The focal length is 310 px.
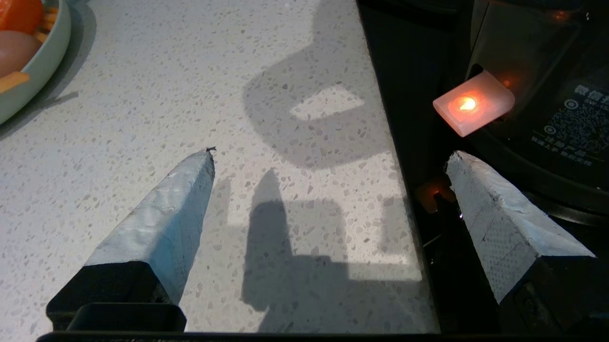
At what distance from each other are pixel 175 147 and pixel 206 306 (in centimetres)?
10.2

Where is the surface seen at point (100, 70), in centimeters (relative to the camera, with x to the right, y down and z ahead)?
(-16.9, -8.8, 25.7)

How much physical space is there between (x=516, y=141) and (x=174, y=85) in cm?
21.4

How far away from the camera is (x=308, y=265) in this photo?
146 millimetres

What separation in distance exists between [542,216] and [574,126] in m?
0.036

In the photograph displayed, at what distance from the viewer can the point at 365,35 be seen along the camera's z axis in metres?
0.204

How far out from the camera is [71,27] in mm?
272

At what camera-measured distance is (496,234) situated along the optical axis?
8.9cm

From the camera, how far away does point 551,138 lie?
10.6 centimetres

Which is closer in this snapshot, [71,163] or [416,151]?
[416,151]

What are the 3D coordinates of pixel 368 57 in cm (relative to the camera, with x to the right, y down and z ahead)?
(4.2, -7.5, 19.7)

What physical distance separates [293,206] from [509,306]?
0.102m

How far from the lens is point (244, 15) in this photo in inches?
9.71

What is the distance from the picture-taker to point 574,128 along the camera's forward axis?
0.320 ft

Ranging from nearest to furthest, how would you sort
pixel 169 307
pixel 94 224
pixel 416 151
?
1. pixel 169 307
2. pixel 416 151
3. pixel 94 224

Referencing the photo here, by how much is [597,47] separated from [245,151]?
0.505ft

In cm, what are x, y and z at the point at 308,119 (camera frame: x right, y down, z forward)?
(0.3, -3.3, 18.5)

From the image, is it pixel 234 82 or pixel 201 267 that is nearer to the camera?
pixel 201 267

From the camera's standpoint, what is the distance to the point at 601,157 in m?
0.100

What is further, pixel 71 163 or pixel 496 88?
pixel 71 163

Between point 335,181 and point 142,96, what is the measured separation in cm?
16.4

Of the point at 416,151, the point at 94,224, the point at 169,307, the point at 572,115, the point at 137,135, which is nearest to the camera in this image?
the point at 169,307

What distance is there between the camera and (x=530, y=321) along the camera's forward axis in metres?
0.074
